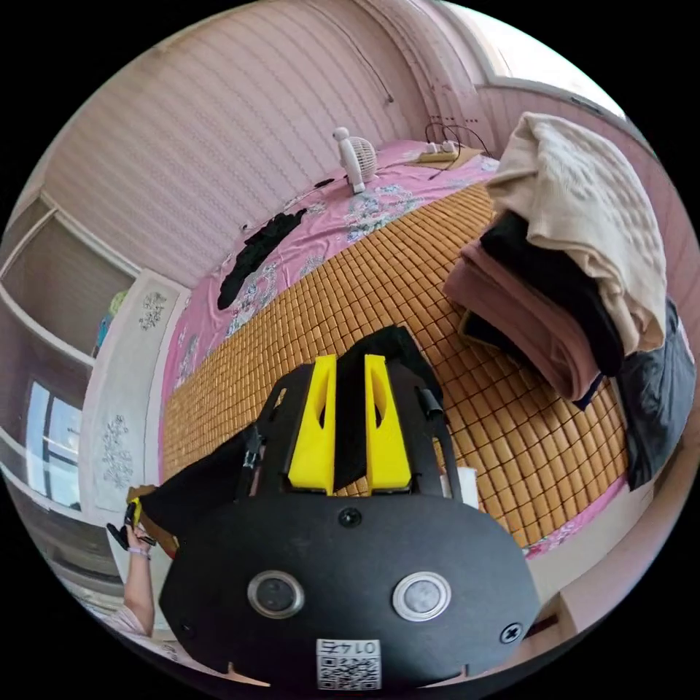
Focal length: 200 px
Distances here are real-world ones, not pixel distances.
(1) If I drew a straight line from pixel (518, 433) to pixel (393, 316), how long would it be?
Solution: About 361 millimeters, straight-line.
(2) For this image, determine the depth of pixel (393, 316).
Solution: I'd say 477 millimeters.
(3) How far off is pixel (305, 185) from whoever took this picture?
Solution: Looks like 1236 millimeters.
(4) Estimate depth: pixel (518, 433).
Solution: 270 millimeters from the camera.
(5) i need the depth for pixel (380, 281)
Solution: 538 millimeters, roughly.
